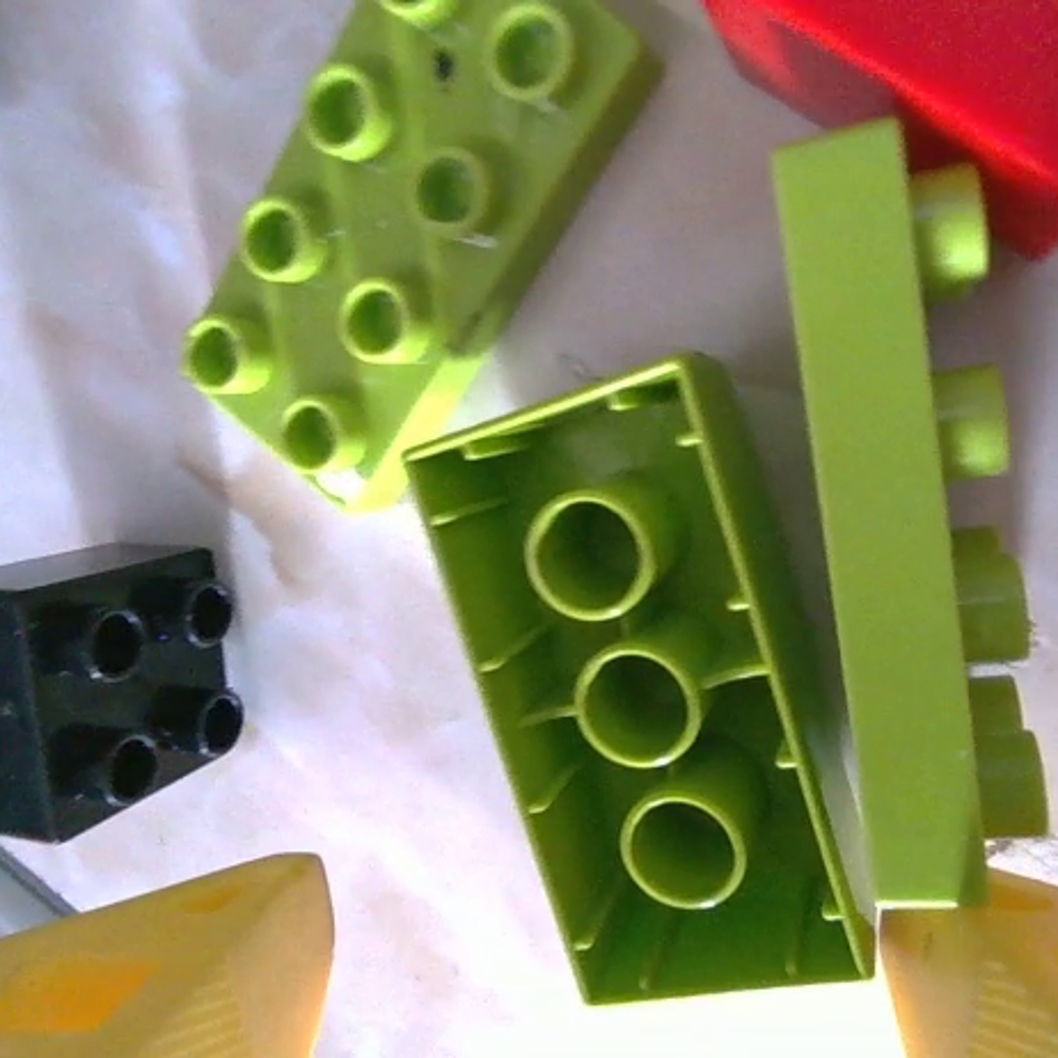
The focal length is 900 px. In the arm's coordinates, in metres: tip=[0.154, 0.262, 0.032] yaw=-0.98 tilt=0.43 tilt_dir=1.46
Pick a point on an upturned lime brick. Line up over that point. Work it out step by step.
Upturned lime brick: pixel (649, 688)
Where the gripper would land: (635, 857)
Offset right in the image ≈ -0.001 m
Offset up in the image ≈ 0.018 m
Image right, in the arm's axes = (cos(yaw), sin(yaw)) = (cos(-0.98), sin(-0.98)) = (0.557, -0.830)
Image up, in the arm's axes = (-sin(yaw), cos(yaw)) = (0.830, 0.557)
Move = offset right * image right + offset up * image up = -0.001 * (0.557, -0.830) + 0.018 * (0.830, 0.557) = (0.014, 0.011) m
Target = tip + move = (0.154, 0.262) + (0.014, 0.011) = (0.168, 0.273) m
Length of the move = sqrt(0.014^2 + 0.011^2) = 0.018 m
Lined up already (within 0.02 m)? 0.018 < 0.02, so yes
